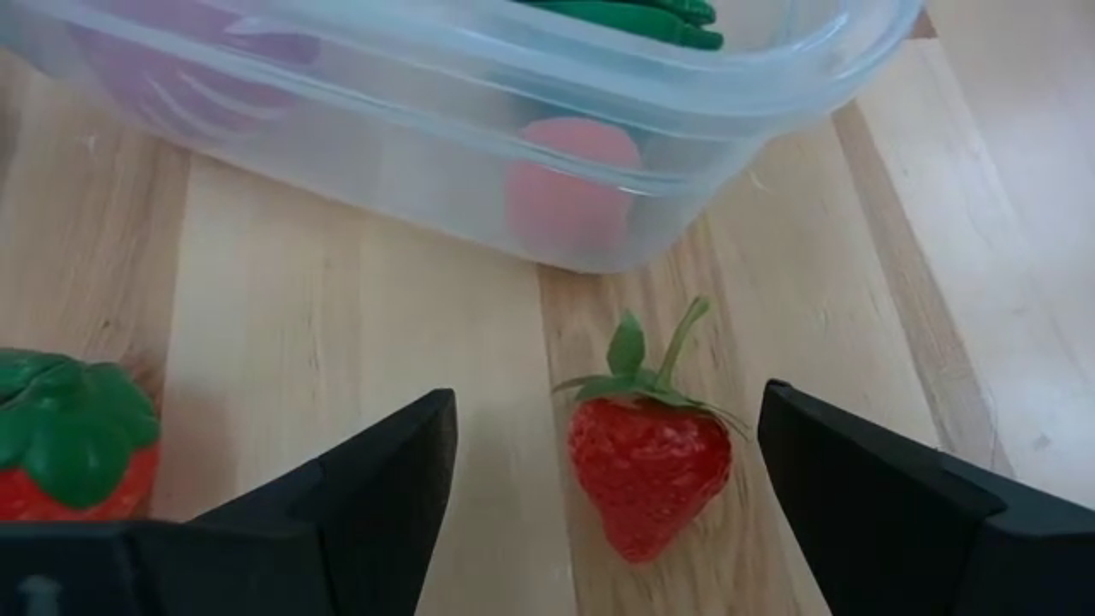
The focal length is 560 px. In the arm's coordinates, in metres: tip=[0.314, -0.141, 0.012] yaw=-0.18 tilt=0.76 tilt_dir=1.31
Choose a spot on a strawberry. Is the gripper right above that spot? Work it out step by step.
Strawberry: at (651, 461)
Where the gripper would land: (604, 410)
Error right in the picture ≈ 0.007 m
Error up in the picture ≈ -0.011 m
Picture right, in the arm's axes = (cos(yaw), sin(yaw)) = (cos(-0.18), sin(-0.18)) = (0.984, -0.179)
Picture up, in the arm's axes = (-sin(yaw), cos(yaw)) = (0.179, 0.984)
Move = error right · picture right + error up · picture up = 0.007 · (0.984, -0.179) + (-0.011) · (0.179, 0.984) = (0.005, -0.012) m
Goal = tip + move = (0.314, -0.141) + (0.005, -0.012) = (0.319, -0.153) m
Length of the move = √(0.005² + (-0.012)²) = 0.013 m
Lined up (within 0.02 m)? 0.013 < 0.02, so yes
